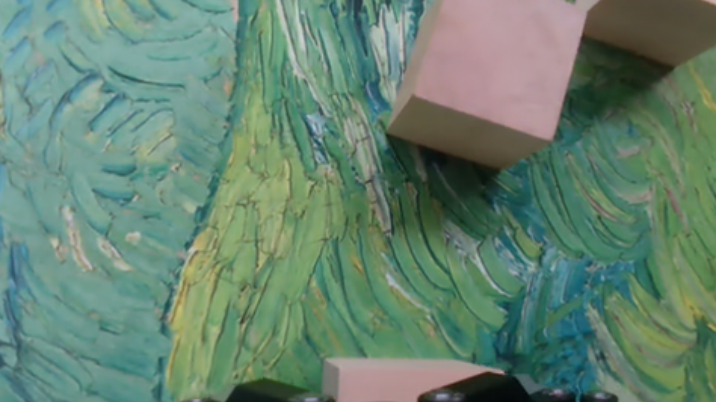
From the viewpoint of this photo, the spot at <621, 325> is 315 mm away.
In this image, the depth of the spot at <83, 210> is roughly 289 mm.
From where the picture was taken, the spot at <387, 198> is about 308 mm away.
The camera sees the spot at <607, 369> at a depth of 311 mm.
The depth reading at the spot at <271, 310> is 294 mm.
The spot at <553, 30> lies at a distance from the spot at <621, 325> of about 142 mm.
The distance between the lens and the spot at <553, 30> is 266 mm.
